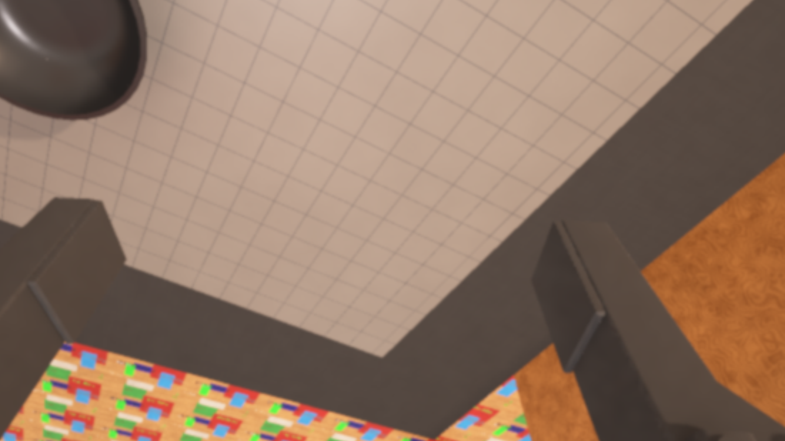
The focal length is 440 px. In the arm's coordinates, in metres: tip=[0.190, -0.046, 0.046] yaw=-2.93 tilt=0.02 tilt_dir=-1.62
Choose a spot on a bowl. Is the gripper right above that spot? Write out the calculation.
Bowl: at (24, 0)
Spot straight below the gripper: (354, 31)
Error right in the image: about -0.156 m
Error up in the image: about 0.011 m
Image right, in the arm's axes = (cos(yaw), sin(yaw)) = (cos(-2.93), sin(-2.93)) = (-0.978, -0.210)
Image up, in the arm's axes = (-sin(yaw), cos(yaw)) = (0.210, -0.978)
Move = error right * image right + error up * image up = -0.156 * (-0.978, -0.210) + 0.011 * (0.210, -0.978) = (0.155, 0.022) m
Target = tip + move = (0.190, -0.046) + (0.155, 0.022) = (0.345, -0.024) m
Distance to move = sqrt(0.155^2 + 0.022^2) = 0.157 m
Lined up (within 0.02 m)? 0.157 >= 0.02, so no
